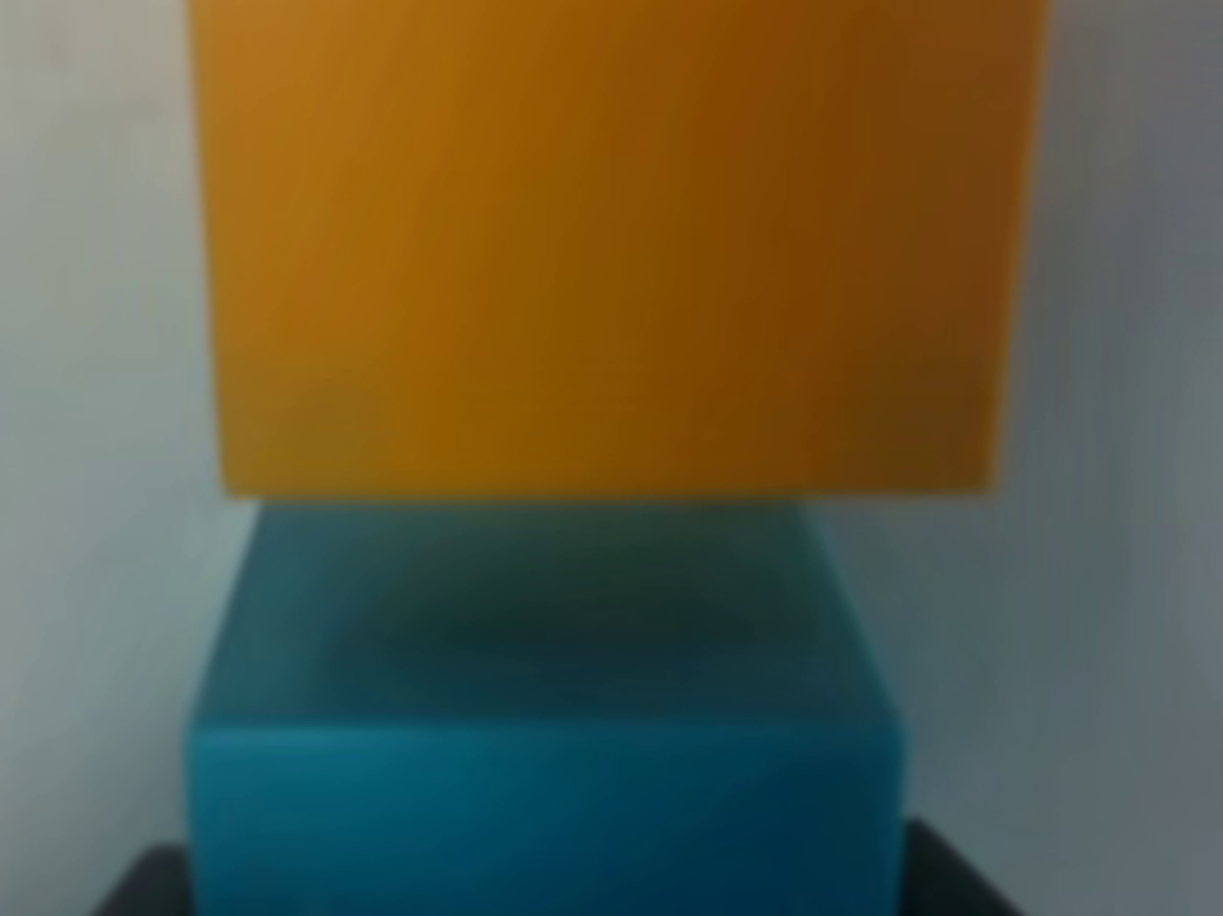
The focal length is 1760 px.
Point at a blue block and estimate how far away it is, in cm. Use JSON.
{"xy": [547, 772], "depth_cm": 9.5}
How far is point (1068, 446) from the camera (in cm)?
12.0
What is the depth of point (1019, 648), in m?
0.126
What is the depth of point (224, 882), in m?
0.097
